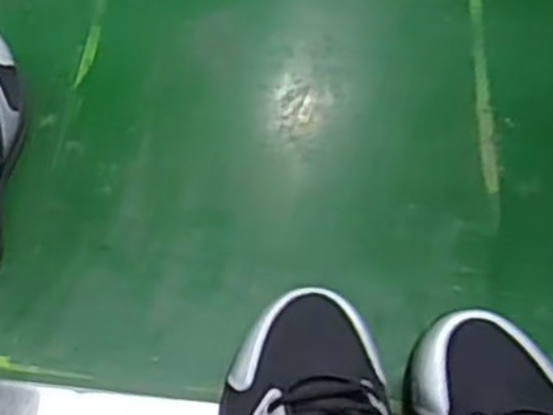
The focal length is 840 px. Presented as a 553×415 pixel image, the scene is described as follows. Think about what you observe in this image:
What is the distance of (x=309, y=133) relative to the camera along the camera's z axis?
2.324ft

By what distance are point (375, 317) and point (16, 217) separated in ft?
0.912

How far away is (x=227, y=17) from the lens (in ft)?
2.623

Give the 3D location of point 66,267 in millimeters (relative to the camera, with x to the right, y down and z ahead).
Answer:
(-157, 44, 608)

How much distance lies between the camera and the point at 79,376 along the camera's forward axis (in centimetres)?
54.3

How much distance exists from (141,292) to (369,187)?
200 millimetres

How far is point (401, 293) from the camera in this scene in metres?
0.612

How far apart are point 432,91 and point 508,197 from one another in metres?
0.115

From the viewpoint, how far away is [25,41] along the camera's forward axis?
0.757 m

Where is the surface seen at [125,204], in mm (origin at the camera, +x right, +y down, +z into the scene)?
(-119, -2, 652)

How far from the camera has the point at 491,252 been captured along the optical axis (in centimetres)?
66.1

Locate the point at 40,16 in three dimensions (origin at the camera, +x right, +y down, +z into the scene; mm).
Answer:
(-223, -178, 783)

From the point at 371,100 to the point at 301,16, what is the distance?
0.119 meters

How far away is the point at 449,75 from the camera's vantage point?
0.760m

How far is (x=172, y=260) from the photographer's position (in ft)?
2.032

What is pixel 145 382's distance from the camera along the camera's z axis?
546 millimetres
